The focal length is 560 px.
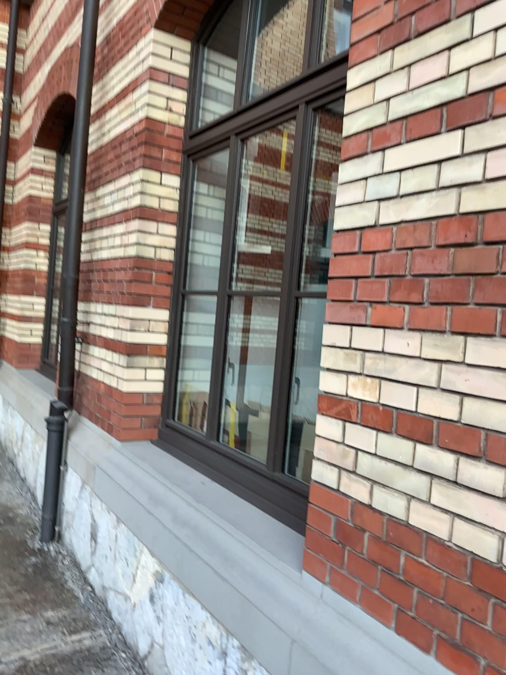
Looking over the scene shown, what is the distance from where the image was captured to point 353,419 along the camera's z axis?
160cm

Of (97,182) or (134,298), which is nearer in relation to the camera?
(134,298)

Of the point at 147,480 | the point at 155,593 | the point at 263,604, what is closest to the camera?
the point at 263,604

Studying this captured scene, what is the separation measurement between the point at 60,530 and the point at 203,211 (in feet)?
7.70

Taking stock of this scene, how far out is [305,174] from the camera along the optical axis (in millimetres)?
2293

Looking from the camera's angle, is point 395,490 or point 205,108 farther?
point 205,108

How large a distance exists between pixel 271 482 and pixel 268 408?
0.33 metres

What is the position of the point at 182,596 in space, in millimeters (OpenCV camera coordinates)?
(-291, 1101, 2314)

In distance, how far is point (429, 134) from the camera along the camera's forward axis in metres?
1.44

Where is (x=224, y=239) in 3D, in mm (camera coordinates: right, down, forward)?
(-141, -455, 2818)

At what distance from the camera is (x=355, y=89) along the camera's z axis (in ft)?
5.53

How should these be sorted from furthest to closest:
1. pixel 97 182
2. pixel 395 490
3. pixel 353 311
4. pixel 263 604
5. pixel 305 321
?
pixel 97 182 > pixel 305 321 > pixel 263 604 > pixel 353 311 > pixel 395 490

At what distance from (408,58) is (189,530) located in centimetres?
184

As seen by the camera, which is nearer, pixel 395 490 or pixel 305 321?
pixel 395 490

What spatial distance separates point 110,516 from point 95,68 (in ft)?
8.98

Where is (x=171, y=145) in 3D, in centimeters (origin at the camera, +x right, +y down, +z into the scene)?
(-47, -108, 326)

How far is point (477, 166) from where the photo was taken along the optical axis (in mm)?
1314

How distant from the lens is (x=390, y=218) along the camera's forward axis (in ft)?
5.00

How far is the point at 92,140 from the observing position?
370 centimetres

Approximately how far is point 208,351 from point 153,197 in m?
0.95

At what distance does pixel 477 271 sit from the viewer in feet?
4.27

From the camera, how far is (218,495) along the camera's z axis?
247 cm

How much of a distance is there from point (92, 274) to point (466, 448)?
9.33 ft
